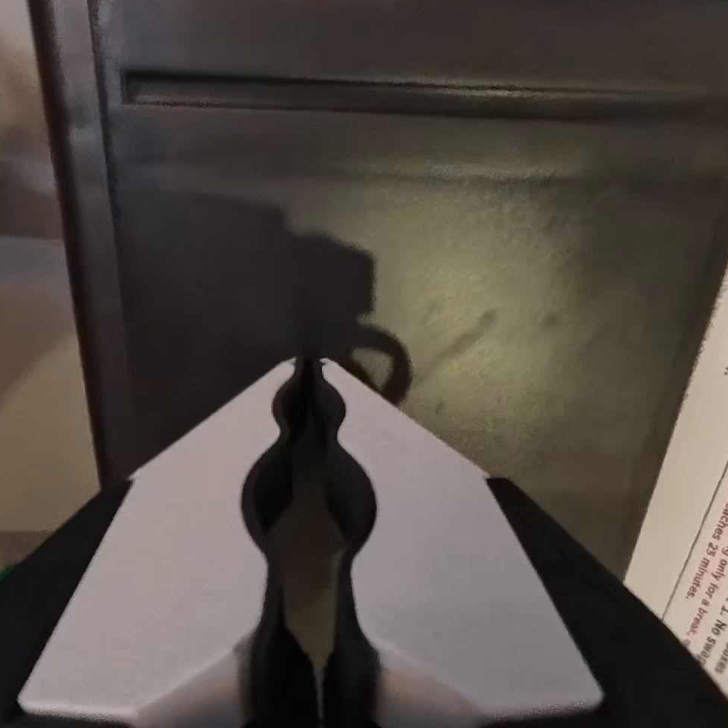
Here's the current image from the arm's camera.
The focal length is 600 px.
Pixel (241,342) appears at a camera distance of 0.15 meters.
Pixel (72,407) and pixel (84,722) are 0.36 meters apart.
Checking pixel (355,412) against pixel (72,472), the one with less depth is pixel (355,412).
The distance from pixel (440,485) to pixel (72,472) is 0.37 meters.
Pixel (84,722) appears at a camera distance of 0.06 meters.
From the viewpoint of this photo, pixel (536,351) is 0.16 meters away.
